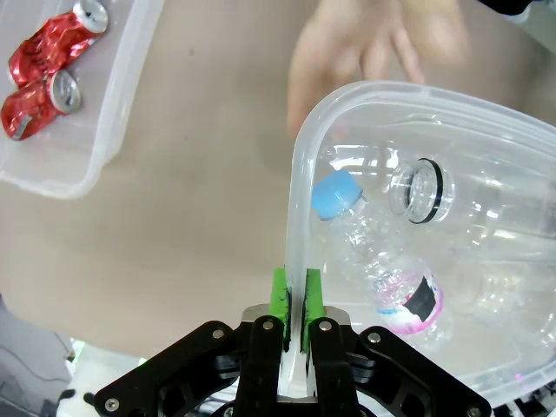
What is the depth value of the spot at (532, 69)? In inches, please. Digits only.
11.8
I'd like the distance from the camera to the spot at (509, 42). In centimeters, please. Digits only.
29.0
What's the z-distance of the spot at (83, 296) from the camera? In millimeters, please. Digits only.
382
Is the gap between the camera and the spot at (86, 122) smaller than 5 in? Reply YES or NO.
NO
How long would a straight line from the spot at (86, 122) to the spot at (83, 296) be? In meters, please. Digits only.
0.244
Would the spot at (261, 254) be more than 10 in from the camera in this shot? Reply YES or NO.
YES
